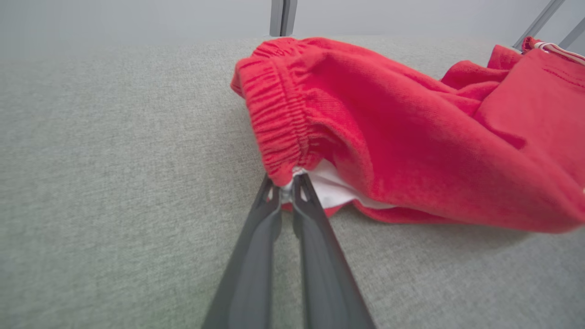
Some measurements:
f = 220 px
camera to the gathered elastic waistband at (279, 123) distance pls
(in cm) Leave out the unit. 8.4
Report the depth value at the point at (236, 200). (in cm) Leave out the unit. 12.4
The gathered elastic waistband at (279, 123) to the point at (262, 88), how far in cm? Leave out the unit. 1.4
